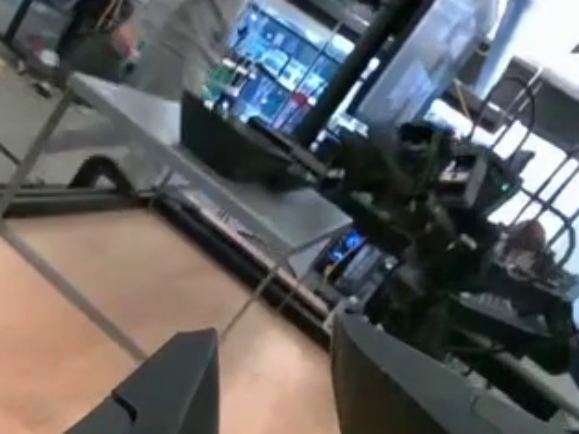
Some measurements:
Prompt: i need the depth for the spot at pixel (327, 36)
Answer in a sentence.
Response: The camera is 459.0 centimetres from the spot at pixel (327, 36).

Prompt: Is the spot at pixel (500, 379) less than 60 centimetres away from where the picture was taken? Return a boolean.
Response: false

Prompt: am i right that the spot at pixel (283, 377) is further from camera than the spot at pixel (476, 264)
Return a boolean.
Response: false

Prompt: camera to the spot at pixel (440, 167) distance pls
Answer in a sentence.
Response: That's 64.3 centimetres.

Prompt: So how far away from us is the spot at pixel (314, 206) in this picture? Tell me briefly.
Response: Depth: 64.2 centimetres.

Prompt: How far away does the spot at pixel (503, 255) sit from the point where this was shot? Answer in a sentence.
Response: The spot at pixel (503, 255) sits about 78.8 centimetres away.

